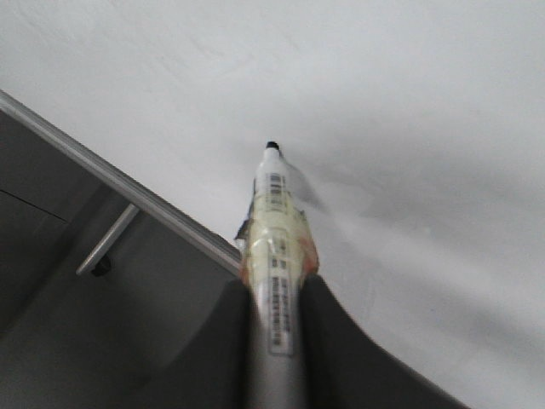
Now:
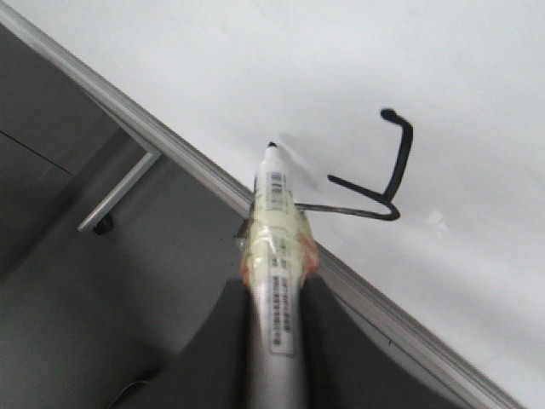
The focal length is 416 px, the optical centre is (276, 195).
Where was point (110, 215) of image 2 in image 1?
[107, 256]
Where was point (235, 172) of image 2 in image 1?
[177, 203]
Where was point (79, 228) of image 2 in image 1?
[78, 272]
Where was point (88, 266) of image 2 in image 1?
[89, 309]
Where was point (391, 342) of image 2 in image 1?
hidden
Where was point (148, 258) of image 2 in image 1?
[147, 296]
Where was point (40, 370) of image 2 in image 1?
out of view
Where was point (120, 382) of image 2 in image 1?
out of view
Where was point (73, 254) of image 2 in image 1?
[74, 298]
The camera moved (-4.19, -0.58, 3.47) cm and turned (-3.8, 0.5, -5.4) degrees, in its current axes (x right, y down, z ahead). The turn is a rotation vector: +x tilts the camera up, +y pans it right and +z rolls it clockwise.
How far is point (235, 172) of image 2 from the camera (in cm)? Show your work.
In image 1: (177, 203)
Lens distortion: small
Corrected for the turn = (177, 203) rotated by (3.8, -0.5, 5.4) degrees = (174, 166)
Shift in x = 174 − 235 = -61 px
Pixels from centre = 174 − 276 = -102 px
Depth = (focal length × move right − pixels from centre × move ahead) ÷ shift = (416 × (-4.19) − (-102) × 3.47) ÷ (-61) = (-1743.04 − (-353.94)) ÷ (-61) = -1389.1 ÷ (-61) = 22.8 cm
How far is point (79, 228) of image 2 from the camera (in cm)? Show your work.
In image 1: (78, 272)
Lens distortion: small
Corrected for the turn = (78, 272) rotated by (3.8, -0.5, 5.4) degrees = (70, 225)
Shift in x = 70 − 79 = -9 px, too small to triangulate
Depth by eye ≈ 110.6 cm
